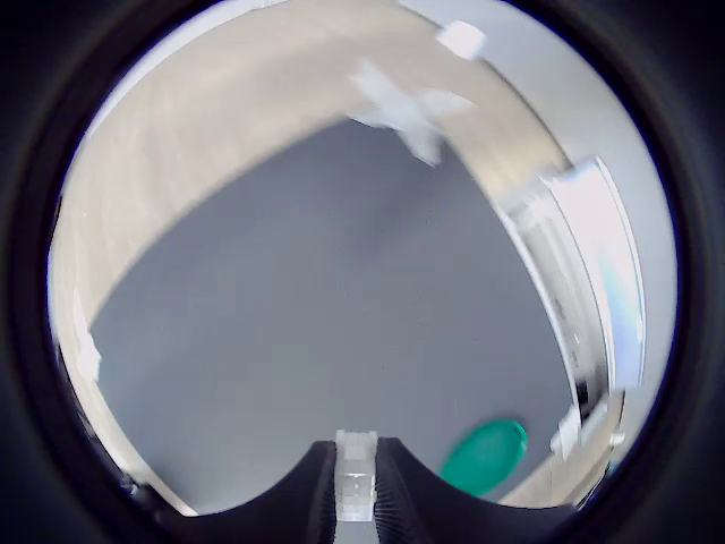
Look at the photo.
For this image, determine the depth of the green lid at column 485, row 457. Say it as you would aloud.
Twenty centimetres.
In three-dimensional space, how far apart are the green lid at column 485, row 457 and the spot at column 583, row 415? Say it as you would aloud.
Seventeen centimetres.
Say how far the spot at column 531, row 438 is from the spot at column 338, row 357. Say it as you would aloud.
Twenty centimetres.
Give me the range from the camera to the spot at column 315, row 211. Say it as you would aloud.
Nineteen centimetres.
What's farther from the viewpoint: the spot at column 296, row 390 or the spot at column 583, row 415?
The spot at column 583, row 415.
Find the distance between the spot at column 254, row 495 and the spot at column 315, row 211. Say it as you would aloud.
Twenty-two centimetres.
